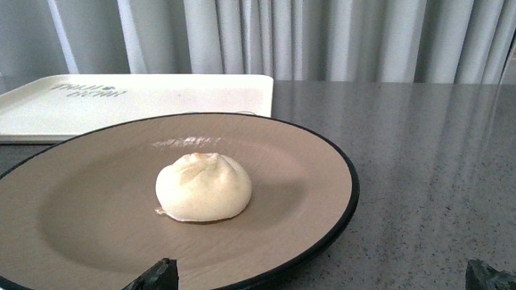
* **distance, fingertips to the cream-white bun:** 122 mm.
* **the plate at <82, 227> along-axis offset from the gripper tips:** 102 mm.
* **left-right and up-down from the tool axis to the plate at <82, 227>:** Left by 135 mm / down by 61 mm.
